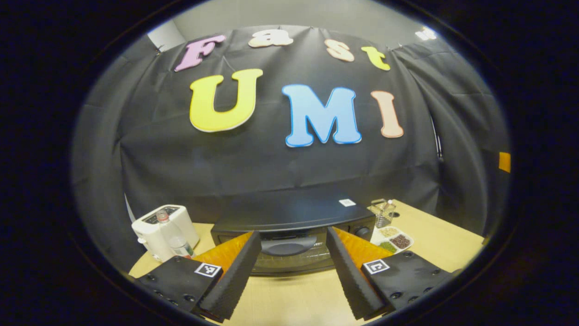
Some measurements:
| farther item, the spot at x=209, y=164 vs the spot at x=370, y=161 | the spot at x=370, y=161 |
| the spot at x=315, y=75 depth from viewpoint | 60.2 centimetres |
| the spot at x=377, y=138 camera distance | 64.3 centimetres |
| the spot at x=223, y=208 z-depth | 56.2 centimetres |
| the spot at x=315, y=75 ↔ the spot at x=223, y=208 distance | 81.8 centimetres |
